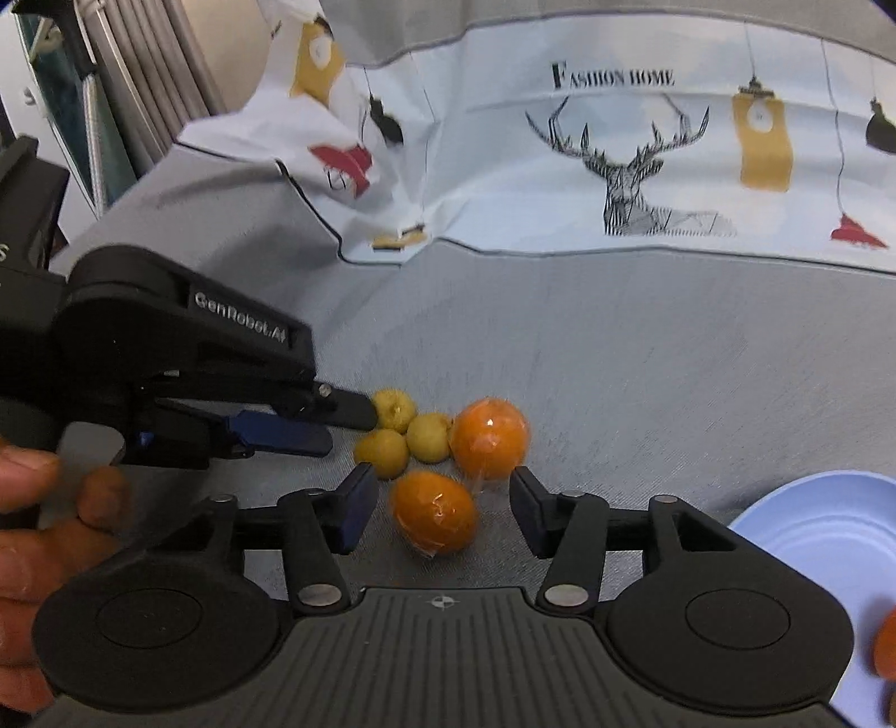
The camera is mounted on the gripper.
Can you confirm whether the plastic-wrapped orange at <490, 435> is narrower than 18mm? (Y/N) -> N.
With the plastic-wrapped orange at <490, 435> as the reference, is the deer to its left or right in the image? -> Right.
Taking the plastic-wrapped orange at <490, 435> as the reference, is the deer farther or closer from the camera's point of view? -> Farther.
Which way, up or down in the image, would the plastic-wrapped orange at <490, 435> have to slide to end up at the deer? -> Up.
